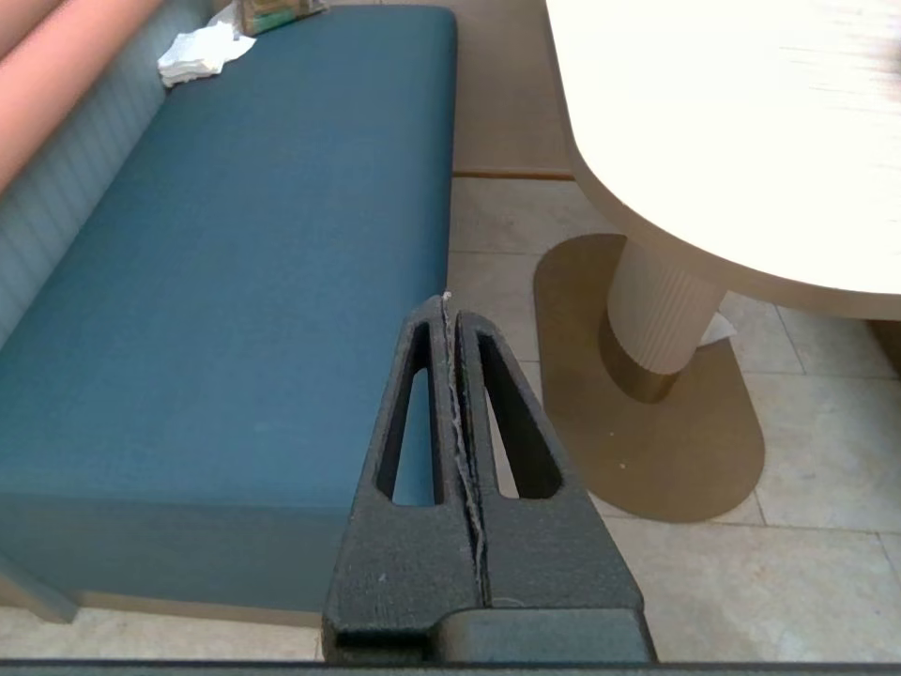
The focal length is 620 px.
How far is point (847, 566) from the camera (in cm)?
102.6
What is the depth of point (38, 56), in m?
0.69
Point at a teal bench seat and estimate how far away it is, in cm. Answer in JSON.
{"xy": [148, 456], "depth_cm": 59.7}
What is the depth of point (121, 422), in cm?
62.5
